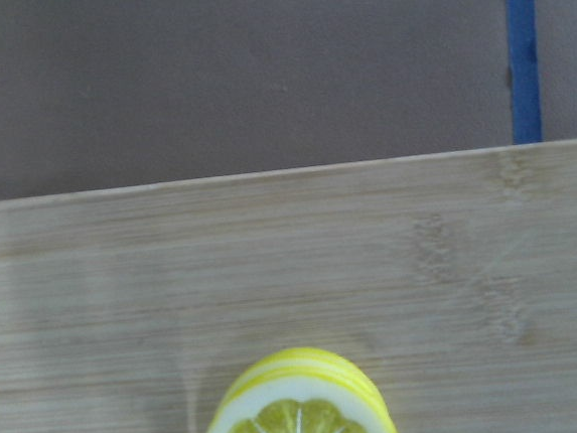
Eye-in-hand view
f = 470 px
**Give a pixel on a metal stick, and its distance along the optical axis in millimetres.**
The camera can't see the metal stick from here.

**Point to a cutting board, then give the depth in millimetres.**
(361,270), 157 mm

